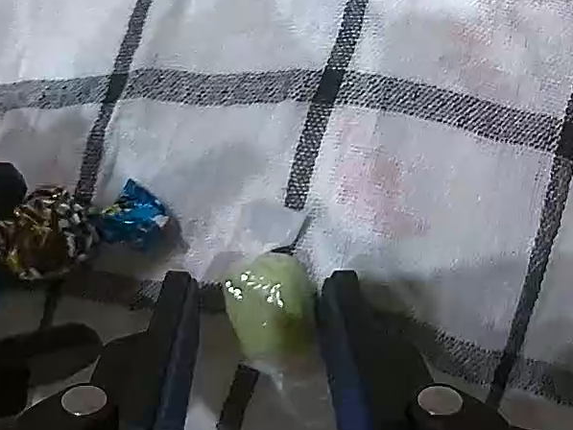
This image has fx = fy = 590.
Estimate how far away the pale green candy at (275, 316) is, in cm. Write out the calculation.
Physical size ≈ 2.4 cm
Opposite edges: (256, 257), (288, 356)
Size in pixels = √((288 − 256)² + (356 − 257)²) = 104 px
Distance from the camera = focal length × physical size / size in pixels = 590 × 2.4 / 104 = 13.6 cm
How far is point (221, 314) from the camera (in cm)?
13.7
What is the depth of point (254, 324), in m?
0.125
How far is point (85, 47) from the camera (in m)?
0.157
